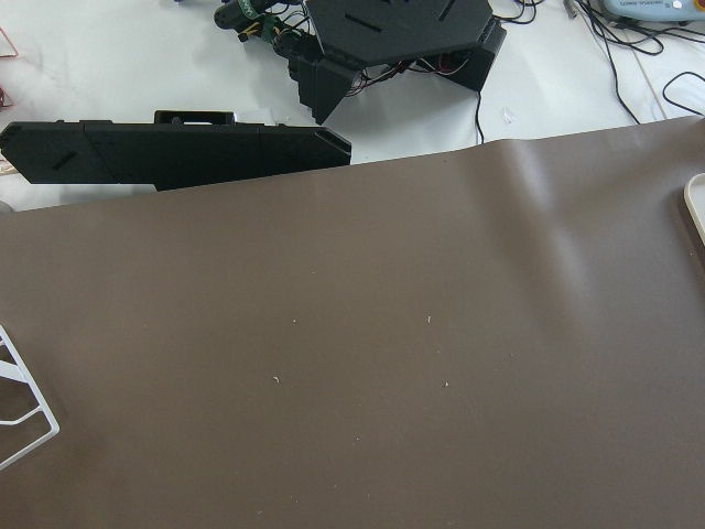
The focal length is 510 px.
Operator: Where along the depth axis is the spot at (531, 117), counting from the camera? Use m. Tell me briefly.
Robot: Around 0.804 m.
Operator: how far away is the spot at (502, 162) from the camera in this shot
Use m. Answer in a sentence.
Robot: I'd say 0.638 m.
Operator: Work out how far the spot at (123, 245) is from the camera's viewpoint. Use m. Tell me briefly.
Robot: About 0.555 m from the camera.
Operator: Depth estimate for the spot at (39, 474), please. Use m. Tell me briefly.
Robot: Roughly 0.474 m.
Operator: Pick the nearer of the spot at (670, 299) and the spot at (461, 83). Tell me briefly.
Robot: The spot at (670, 299), I think.
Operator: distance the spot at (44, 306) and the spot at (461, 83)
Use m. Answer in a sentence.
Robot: I'd say 0.651 m.
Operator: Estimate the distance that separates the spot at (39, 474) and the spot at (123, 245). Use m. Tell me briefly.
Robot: Close to 0.235 m.
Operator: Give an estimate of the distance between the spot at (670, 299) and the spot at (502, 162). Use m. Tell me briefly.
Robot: 0.254 m
